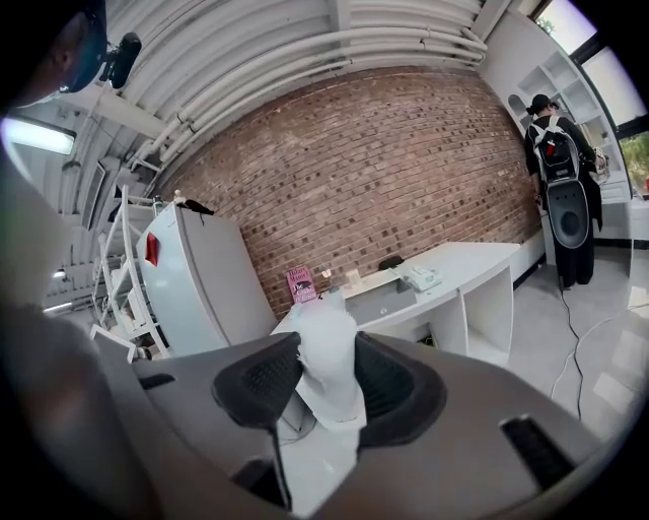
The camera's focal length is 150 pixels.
Operator: Find the distance between the spot at x=415, y=226 and the camera. Use cm. No need to be exact. Format: JSON
Robot: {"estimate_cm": 101}
Operator: Give me the direct distance from the spot at x=201, y=302 to the spot at x=213, y=314. Use cm. No need to be exact. Format: JSON
Robot: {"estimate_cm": 8}
Operator: Distance of the spot at x=355, y=176 from the lens? Use cm. No need to be exact. Format: JSON
Robot: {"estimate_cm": 102}
